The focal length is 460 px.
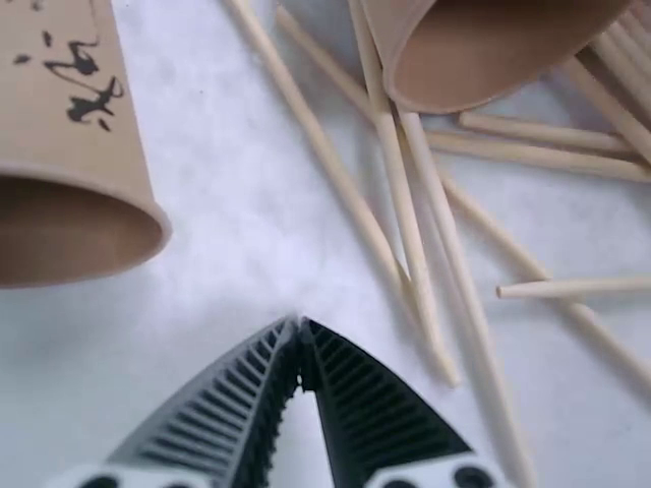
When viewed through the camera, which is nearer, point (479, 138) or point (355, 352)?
point (355, 352)

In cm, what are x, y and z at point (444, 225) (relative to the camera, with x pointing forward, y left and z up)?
(13.5, -3.5, 0.6)

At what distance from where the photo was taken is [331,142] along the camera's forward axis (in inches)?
5.73

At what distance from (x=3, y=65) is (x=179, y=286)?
7.3cm

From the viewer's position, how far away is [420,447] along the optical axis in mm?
83

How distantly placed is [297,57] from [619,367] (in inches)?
5.31

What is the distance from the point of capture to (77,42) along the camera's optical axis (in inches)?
4.04

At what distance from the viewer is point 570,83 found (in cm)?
14.4

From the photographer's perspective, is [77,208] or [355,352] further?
[77,208]

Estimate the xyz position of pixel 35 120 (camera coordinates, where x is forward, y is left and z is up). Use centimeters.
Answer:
(8.5, 5.4, 2.3)

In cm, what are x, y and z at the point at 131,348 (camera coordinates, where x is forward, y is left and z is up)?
(13.8, 5.8, -3.1)

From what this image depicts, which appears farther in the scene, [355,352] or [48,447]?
[48,447]

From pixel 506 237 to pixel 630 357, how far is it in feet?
0.155

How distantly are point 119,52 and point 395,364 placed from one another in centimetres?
11.5

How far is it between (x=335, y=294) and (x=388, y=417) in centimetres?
5.1

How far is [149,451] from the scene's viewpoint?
0.271 ft

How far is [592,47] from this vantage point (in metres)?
0.143

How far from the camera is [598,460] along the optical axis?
4.95 inches

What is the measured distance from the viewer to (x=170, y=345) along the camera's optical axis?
13.7 centimetres

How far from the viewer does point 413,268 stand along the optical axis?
133 millimetres

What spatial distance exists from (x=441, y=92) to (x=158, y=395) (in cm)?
12.1
